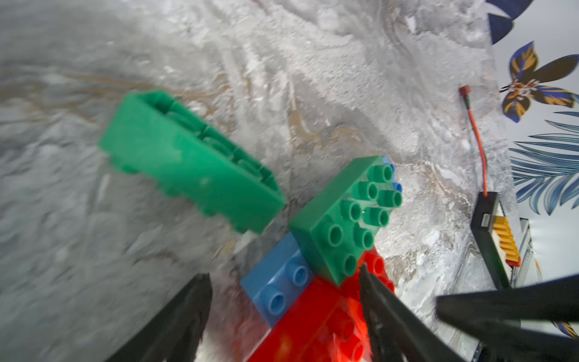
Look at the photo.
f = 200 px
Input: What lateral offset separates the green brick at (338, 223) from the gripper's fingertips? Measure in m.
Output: 0.028 m to the right, approximately.
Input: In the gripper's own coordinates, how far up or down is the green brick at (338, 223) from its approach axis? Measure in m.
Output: Estimate: 0.018 m up.
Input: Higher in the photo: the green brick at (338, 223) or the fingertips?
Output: In the photo, the green brick at (338, 223) appears higher than the fingertips.
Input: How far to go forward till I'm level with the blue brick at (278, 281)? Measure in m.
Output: 0.005 m or so.
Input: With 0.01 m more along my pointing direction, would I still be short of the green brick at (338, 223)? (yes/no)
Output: yes
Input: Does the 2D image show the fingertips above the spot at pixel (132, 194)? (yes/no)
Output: No.
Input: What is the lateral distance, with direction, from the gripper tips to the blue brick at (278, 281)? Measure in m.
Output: That's 0.003 m to the left.
